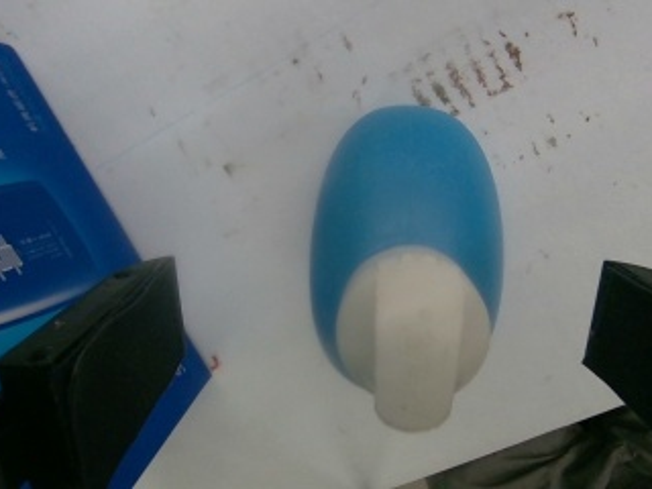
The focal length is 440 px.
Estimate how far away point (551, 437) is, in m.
0.46
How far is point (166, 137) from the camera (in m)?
0.28
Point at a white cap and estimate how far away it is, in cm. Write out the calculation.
Location: (414, 322)
Edges: (363, 267), (455, 389)
Size in the image = √((455 - 363)² + (389 - 267)²) = 153 px
True size ≈ 3.1 cm
Distance from the camera = focal length × true size / size in the image = 440 × 3.1 / 153 = 8.9 cm
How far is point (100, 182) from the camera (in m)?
0.29
